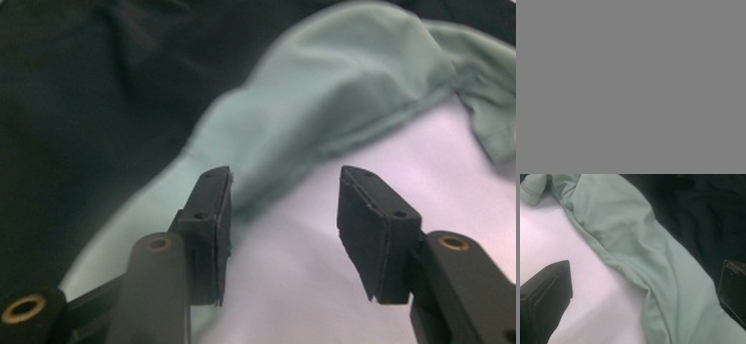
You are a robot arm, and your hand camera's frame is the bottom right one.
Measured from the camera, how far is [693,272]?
0.155 metres

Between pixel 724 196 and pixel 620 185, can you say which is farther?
pixel 724 196

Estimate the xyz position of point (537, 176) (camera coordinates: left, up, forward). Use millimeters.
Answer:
(100, 85, 171)

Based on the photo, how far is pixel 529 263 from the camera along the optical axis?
6.00 inches

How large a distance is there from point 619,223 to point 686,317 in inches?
3.95

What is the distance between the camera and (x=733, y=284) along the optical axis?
0.267ft

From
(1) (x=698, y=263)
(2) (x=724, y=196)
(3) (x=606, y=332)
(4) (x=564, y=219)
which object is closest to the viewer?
(3) (x=606, y=332)

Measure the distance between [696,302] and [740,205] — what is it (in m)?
0.165

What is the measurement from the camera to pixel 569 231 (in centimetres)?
17.9

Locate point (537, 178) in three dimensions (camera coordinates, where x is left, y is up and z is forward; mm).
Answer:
(99, 83, 171)

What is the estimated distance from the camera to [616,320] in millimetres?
139

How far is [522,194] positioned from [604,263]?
0.121 m

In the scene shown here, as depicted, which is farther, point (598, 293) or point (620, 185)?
point (620, 185)

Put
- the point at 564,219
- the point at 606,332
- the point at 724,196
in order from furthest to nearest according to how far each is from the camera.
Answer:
the point at 724,196
the point at 564,219
the point at 606,332

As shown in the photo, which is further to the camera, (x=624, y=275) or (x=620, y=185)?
(x=620, y=185)

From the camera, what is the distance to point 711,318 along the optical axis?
0.457 ft

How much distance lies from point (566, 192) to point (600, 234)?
0.068 meters

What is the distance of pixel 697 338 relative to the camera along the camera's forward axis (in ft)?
0.422

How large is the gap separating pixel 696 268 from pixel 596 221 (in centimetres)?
10.5

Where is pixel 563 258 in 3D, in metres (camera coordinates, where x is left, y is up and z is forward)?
(0.067, 0.000, 0.161)

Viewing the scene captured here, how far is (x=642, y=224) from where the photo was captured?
0.523ft

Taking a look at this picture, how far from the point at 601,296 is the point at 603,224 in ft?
0.223

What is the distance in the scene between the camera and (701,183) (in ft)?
0.789
